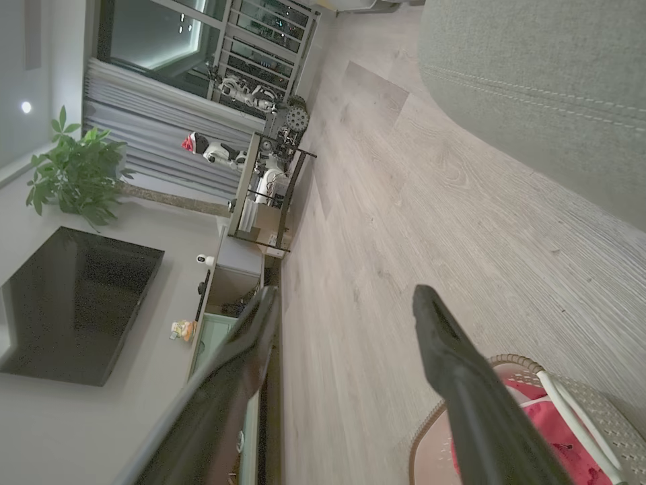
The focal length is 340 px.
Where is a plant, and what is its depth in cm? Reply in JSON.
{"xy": [78, 169], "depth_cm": 295.9}
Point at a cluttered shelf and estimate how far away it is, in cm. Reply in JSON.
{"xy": [270, 182], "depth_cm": 312.5}
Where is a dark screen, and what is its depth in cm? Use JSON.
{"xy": [62, 304], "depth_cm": 200.5}
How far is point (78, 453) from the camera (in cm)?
149.9
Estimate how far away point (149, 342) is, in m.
2.035
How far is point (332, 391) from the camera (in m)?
1.216
